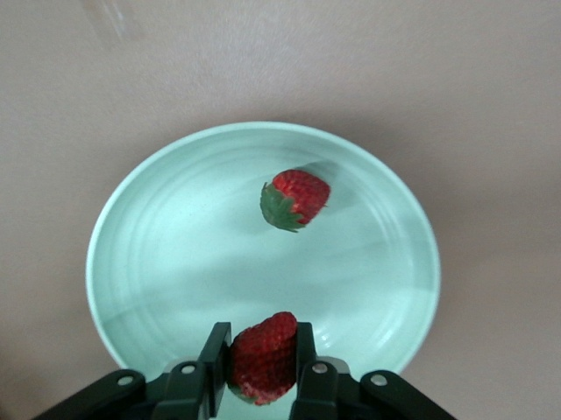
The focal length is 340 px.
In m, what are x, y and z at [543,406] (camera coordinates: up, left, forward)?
(-0.150, -0.203, 0.264)

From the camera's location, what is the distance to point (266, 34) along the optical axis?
0.564 feet

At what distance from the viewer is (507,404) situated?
0.859 feet

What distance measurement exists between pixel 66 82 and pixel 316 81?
13.1 centimetres

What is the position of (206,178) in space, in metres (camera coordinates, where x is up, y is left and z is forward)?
(0.019, 0.042, 0.184)

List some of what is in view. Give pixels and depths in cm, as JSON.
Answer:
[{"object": "pale green plate", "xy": [175, 262], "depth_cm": 20.3}]

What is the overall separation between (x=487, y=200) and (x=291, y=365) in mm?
155

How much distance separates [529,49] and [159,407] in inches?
9.15

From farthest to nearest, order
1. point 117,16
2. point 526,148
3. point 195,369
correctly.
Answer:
point 526,148 > point 117,16 > point 195,369

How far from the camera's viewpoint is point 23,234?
0.202 metres

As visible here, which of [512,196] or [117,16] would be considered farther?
[512,196]

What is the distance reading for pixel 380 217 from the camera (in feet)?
0.639

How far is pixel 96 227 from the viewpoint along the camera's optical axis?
0.555 ft

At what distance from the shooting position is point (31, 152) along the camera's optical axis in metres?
0.187

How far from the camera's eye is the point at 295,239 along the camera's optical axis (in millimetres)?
203

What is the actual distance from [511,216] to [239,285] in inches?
6.87

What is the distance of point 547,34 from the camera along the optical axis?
17.7 centimetres

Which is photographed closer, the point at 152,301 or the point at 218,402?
the point at 218,402
